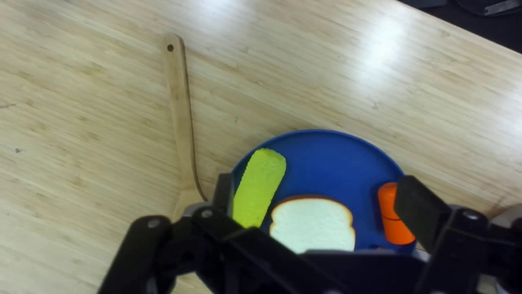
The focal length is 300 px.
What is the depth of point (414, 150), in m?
0.352
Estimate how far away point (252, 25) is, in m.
0.333
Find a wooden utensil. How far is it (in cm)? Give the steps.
Location: (173, 48)
Edges: (178, 36), (189, 204)
Size in pixels = sqrt((189 - 178)^2 + (204 - 36)^2) = 168 px
Actual size: about 20.8 cm
Distance = focal length * actual size / size in pixels = 300 * 20.8 / 168 = 37.1 cm
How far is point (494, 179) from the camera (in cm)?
35.0
